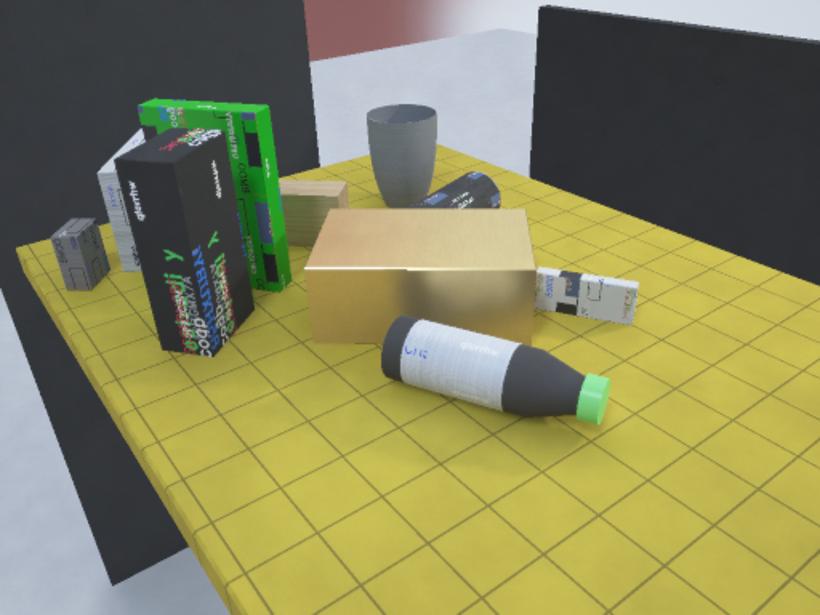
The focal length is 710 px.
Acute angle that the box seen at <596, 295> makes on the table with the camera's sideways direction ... 23°
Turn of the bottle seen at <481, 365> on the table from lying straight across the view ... 27°
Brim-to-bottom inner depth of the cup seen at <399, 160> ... 96 millimetres
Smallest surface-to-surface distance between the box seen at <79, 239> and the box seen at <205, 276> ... 116 millimetres
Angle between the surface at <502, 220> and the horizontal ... 0°
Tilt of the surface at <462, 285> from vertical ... 0°
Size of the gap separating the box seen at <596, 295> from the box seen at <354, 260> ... 5 millimetres
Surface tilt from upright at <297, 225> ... 0°
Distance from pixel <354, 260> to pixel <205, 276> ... 109 millimetres
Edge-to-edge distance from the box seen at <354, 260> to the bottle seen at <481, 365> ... 16 millimetres
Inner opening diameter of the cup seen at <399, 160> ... 72 millimetres
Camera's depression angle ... 31°
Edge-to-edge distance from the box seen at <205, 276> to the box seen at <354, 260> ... 59 millimetres
